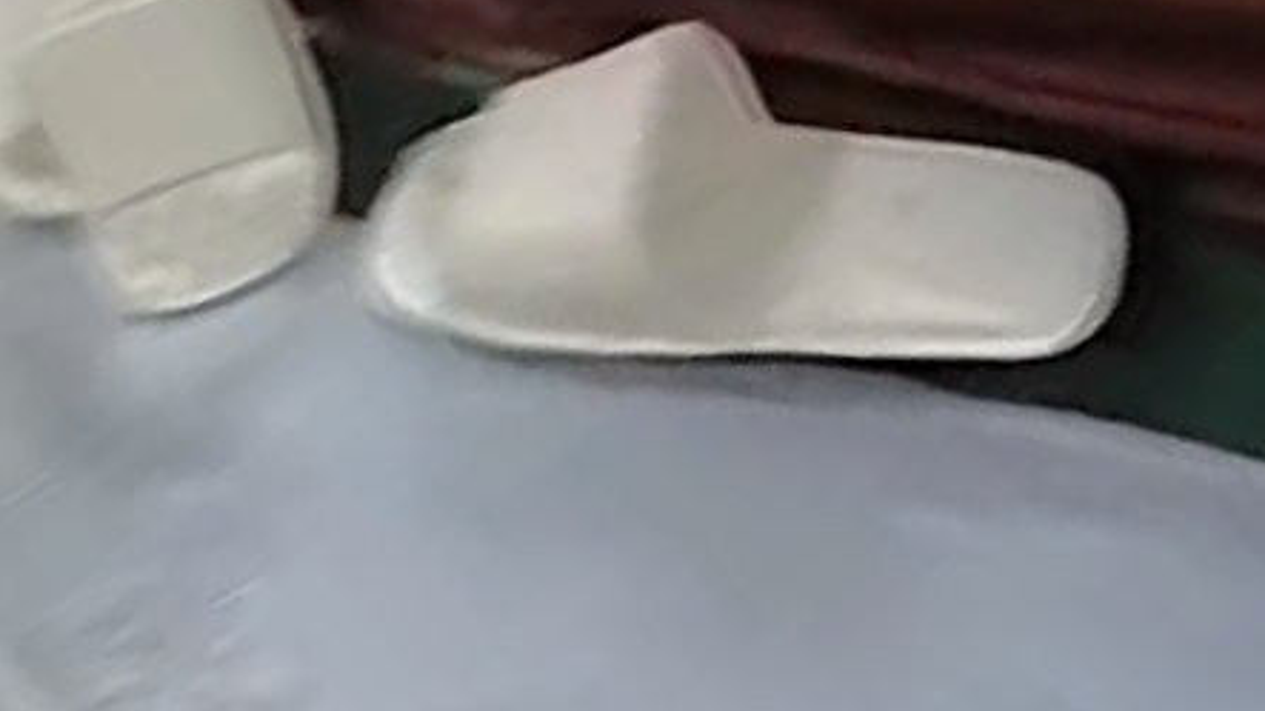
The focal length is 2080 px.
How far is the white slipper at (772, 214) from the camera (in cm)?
72.8
